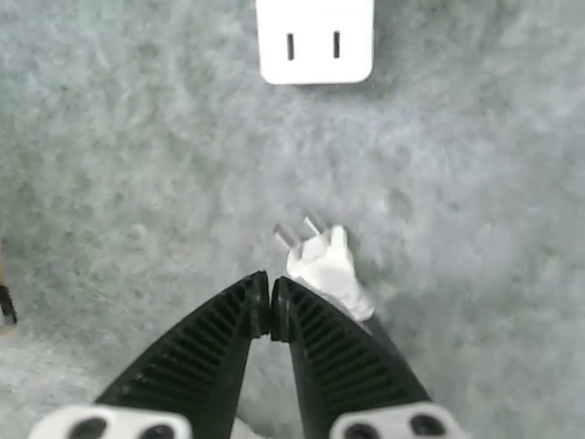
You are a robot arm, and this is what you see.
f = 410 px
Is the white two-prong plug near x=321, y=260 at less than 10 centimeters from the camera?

No.

